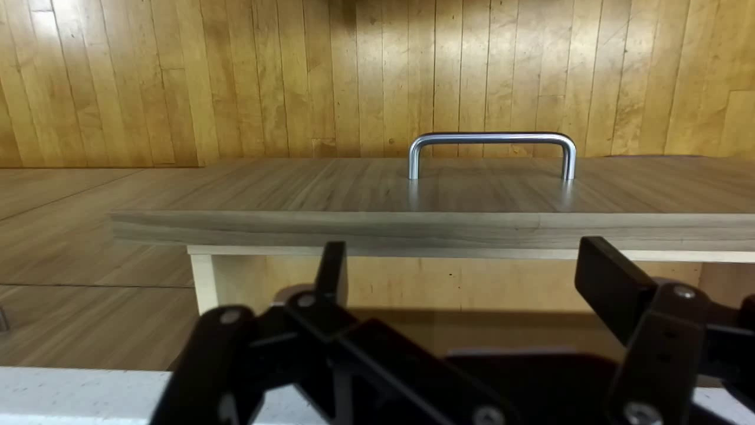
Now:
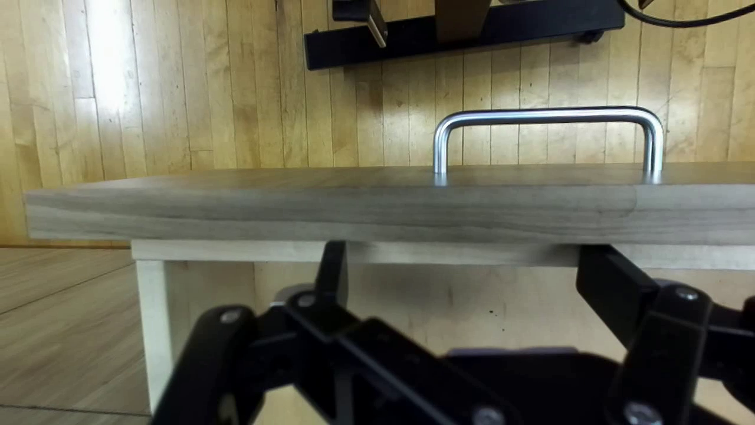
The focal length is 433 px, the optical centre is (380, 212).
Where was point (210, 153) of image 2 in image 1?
[182, 72]
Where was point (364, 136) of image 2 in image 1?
[338, 55]
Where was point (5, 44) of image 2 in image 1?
out of view
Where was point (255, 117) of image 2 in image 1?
[227, 34]
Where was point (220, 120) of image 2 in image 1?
[191, 36]
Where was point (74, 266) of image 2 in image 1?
[56, 183]
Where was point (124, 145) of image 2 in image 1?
[91, 63]
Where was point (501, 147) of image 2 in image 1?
[471, 67]
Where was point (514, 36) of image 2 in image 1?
out of view
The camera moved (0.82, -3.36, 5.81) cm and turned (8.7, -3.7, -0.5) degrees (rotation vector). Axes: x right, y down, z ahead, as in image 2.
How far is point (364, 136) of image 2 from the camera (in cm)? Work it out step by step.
Same point in image 1: (338, 55)
Lens distortion: small
Without the rotation = (338, 55) rotated by (-8.7, 3.7, 0.5) degrees = (368, 126)
Shift in y = 126 - 136 = -10 px
Pixels from centre = 126 - 212 = -86 px
Depth = (focal length * move down - pixels from centre * move ahead) / shift = (433 * (-3.36) - (-86) * 5.81) / (-10) = (-1454.88 - (-499.66)) / (-10) = -955.22 / (-10) = 95.5 cm
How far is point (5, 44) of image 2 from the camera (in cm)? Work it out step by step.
Same point in image 1: out of view, so can't triangulate
Estimated depth: about 106.6 cm
